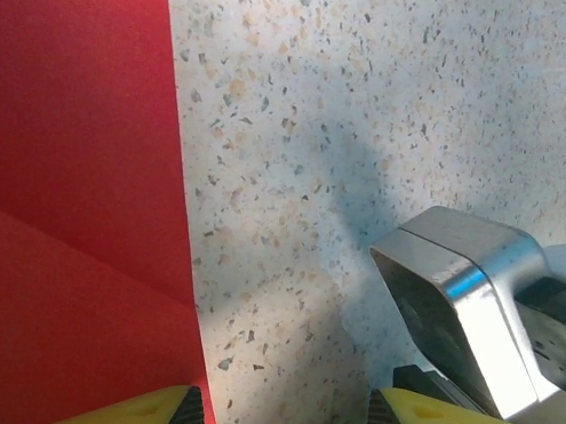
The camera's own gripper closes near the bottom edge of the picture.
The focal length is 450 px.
need the TCP aimed at the red paper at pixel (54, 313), camera frame up or down? Answer in a sentence.

As shown by the wrist cam, the gripper reaches the red paper in aim by moving up.

Depth estimate for the red paper, please. Answer in a sentence.

The distance between the lens and the red paper is 7.3 centimeters.

How much do the fingers need to go left or right to get in line with the red paper? Answer in a sentence.

To be in line with the red paper, the fingertips should slide 3.8 centimeters left.

